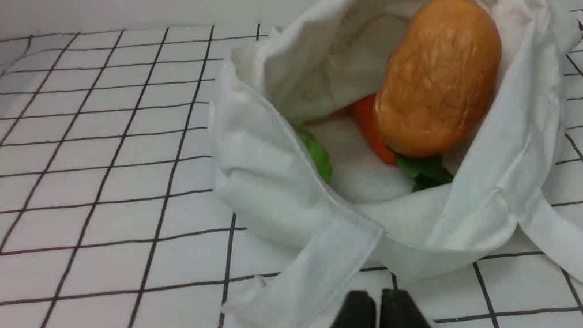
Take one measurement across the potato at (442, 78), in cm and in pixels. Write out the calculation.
Physical span: about 6.3 cm
Opposite edges: (391, 57), (493, 99)
Apparent span = sqrt((493 - 391)^2 + (99 - 57)^2) = 110 px
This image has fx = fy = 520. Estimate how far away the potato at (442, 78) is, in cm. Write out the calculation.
Distance from the camera = focal length * physical span / apparent span = 520 * 6.3 / 110 = 29.8 cm
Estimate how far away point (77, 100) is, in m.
0.440
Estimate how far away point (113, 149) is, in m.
0.391
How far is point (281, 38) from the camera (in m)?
0.270
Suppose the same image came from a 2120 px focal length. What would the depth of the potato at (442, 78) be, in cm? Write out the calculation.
Distance from the camera = focal length * physical span / apparent span = 2120 * 6.3 / 110 = 121.4 cm
